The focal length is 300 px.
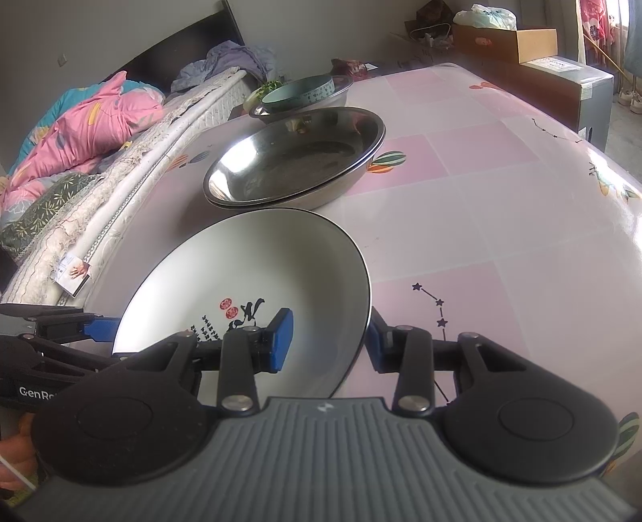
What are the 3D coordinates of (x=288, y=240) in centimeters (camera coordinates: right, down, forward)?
(-2.4, -0.3, 19.5)

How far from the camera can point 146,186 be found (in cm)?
60.7

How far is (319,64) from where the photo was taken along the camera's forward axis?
5.589 feet

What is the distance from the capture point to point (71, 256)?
1.170 ft

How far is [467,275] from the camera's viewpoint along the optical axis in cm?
17.4

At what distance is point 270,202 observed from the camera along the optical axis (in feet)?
0.716

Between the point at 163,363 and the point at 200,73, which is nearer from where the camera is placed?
the point at 163,363

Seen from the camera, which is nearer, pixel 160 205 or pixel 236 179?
pixel 236 179

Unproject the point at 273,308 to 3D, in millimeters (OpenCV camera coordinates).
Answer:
(-31, 38, 179)

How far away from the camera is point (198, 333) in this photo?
0.180 m

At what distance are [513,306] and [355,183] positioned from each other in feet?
0.596

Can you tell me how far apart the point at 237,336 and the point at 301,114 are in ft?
1.068

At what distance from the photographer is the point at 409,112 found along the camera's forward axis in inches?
14.65

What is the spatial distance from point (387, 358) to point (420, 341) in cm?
1.3

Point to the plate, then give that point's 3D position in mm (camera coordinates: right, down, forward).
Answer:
(257, 265), at (-46, 13, 201)

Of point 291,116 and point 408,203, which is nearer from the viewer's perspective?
point 408,203

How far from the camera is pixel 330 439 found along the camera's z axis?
4.6cm

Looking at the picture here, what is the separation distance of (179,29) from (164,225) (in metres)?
1.926
